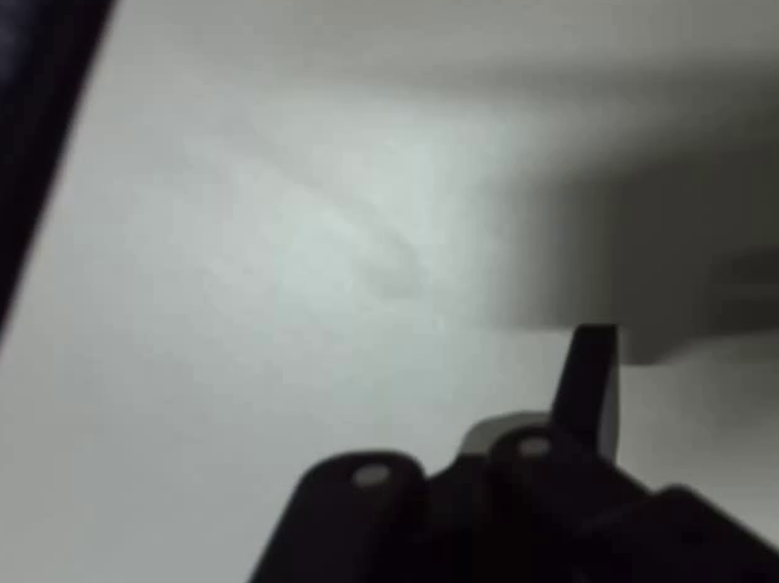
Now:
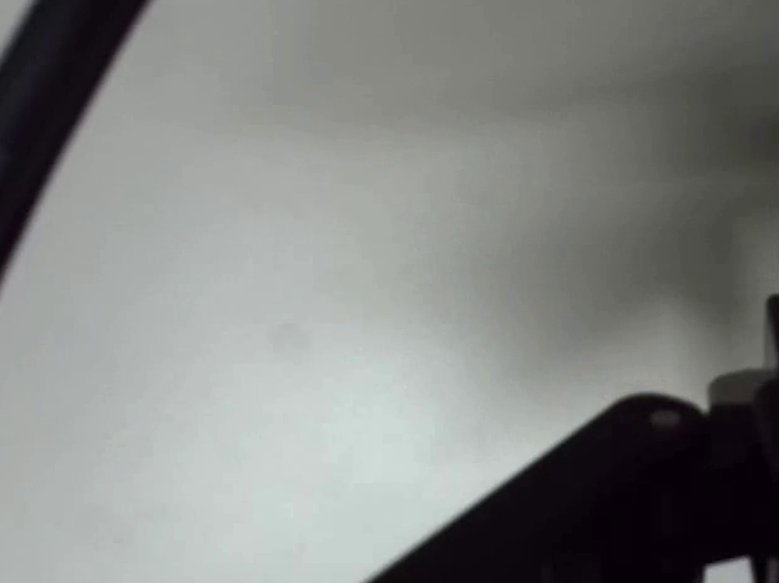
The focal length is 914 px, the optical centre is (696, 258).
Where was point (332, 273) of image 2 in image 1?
[159, 355]
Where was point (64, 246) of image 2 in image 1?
out of view
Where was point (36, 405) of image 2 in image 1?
out of view
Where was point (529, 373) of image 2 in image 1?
hidden
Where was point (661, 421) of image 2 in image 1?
on the gripper
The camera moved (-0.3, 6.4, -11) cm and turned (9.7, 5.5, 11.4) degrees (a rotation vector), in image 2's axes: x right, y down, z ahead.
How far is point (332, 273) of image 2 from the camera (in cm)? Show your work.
Match in image 1: (159, 355)
Lens distortion: small
Corrected for the turn = (159, 355) rotated by (-9.7, -5.5, -11.4) degrees = (56, 654)
Disparity in y = 654 - 273 = 381 px
Pixels from centre = 654 - 258 = 396 px
Depth = (focal length * move down - pixels from centre * move ahead) / disparity = (914 * 6.4 - 396 * (-11)) / 381 = (5849.6 - (-4356)) / 381 = 10205.6 / 381 = 26.8 cm
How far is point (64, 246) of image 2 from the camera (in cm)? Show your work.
Match in image 1: out of view, so can't triangulate
Depth ≈ 25.6 cm
